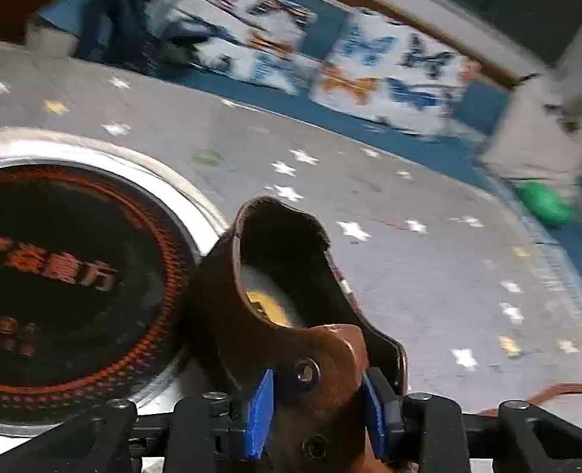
far object point (440,58) vs point (541,334) - Point (440,58)
point (522,21) camera distance - 239 centimeters
camera-to-point (152,451) distance - 9 centimeters
nearer item, point (420,367) vs point (177,67) - Point (420,367)
